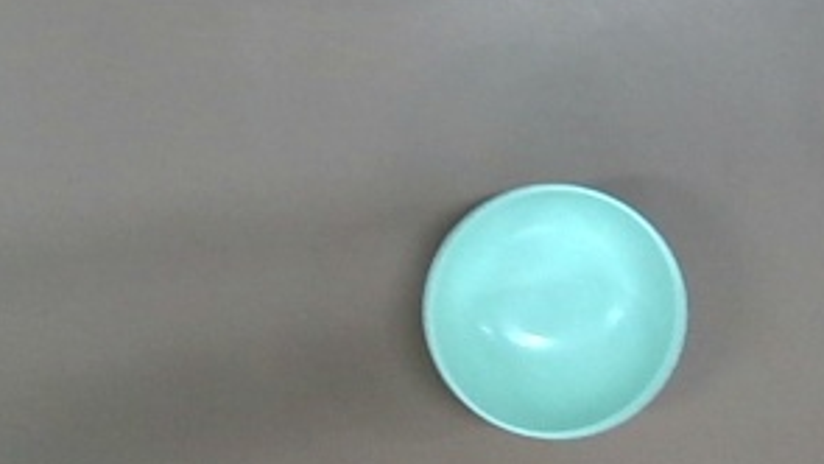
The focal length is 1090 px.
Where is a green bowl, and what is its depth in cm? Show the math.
Location: (557, 286)
Edge pixels: (425, 311), (685, 311)
Span in pixels = 685 - 425 = 260 px
Actual span ≈ 14.1 cm
Distance = focal length × actual span / span in pixels = 1090 × 14.1 / 260 = 59.1 cm
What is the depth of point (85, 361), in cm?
62.6
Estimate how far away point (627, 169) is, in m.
0.613
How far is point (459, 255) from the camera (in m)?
0.593
